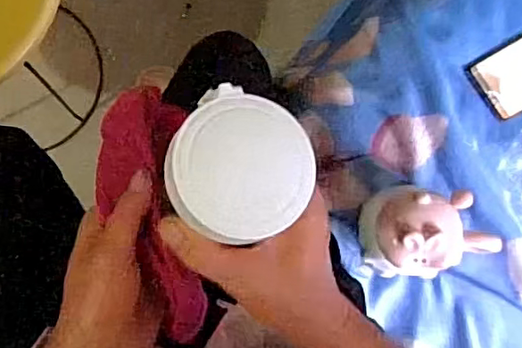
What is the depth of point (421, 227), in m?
0.559
